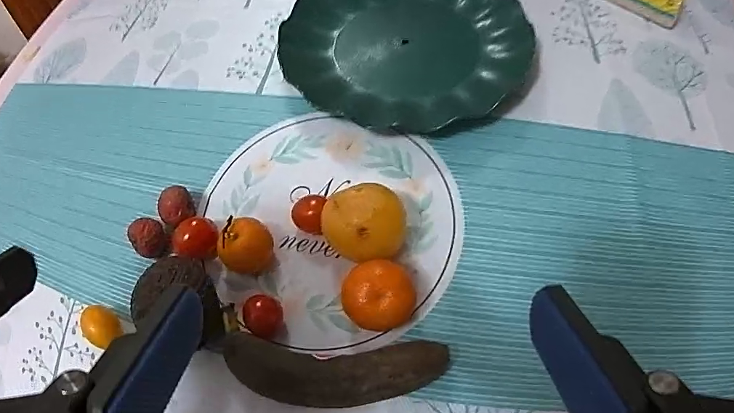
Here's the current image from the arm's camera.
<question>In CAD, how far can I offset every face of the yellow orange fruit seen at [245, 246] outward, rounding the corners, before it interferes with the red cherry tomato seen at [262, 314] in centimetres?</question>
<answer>1.8</answer>
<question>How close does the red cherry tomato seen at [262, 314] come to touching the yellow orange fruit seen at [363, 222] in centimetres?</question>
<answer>4.9</answer>
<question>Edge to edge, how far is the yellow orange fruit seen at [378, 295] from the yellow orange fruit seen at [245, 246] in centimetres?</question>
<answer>5.7</answer>
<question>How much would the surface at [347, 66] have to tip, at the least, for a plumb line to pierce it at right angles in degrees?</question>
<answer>1</answer>
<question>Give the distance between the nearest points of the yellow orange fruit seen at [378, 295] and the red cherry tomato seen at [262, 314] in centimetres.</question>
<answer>4.1</answer>
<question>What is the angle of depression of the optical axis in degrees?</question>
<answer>62</answer>
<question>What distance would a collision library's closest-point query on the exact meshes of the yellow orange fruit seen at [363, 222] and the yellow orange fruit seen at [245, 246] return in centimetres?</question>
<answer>3.8</answer>
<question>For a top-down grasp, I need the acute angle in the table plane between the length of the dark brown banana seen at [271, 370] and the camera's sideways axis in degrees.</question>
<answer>3</answer>
